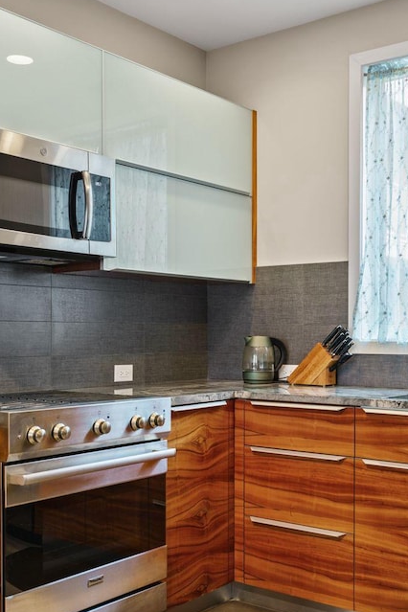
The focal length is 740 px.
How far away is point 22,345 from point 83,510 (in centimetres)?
86

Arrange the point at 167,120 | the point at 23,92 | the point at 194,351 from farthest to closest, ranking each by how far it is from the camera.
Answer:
the point at 194,351 > the point at 167,120 > the point at 23,92

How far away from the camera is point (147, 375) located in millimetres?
3638

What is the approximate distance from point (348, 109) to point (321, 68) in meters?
0.27

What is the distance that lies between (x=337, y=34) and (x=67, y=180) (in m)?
1.64

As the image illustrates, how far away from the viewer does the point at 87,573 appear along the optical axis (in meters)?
2.44

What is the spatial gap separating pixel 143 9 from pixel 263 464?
84.9 inches

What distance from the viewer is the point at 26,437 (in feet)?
7.31

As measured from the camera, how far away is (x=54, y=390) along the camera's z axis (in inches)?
124

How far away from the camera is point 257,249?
3.86 m

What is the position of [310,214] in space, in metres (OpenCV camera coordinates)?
(0.52, -0.45, 3.68)

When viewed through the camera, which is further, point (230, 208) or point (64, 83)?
point (230, 208)

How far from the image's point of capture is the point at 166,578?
2766mm

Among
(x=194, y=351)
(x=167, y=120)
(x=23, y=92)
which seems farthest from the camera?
(x=194, y=351)

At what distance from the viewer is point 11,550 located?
7.26ft

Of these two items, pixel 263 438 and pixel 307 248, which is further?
pixel 307 248

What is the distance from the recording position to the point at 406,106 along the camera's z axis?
11.1 ft

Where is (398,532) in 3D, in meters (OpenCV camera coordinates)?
(0.71, 0.83, 2.70)

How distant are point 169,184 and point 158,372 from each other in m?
0.95

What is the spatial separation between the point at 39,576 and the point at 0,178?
1312 millimetres

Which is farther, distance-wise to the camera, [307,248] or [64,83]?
[307,248]

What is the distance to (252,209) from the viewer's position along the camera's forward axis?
386cm

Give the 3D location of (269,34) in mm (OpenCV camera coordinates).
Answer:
(330, -1367, 3857)
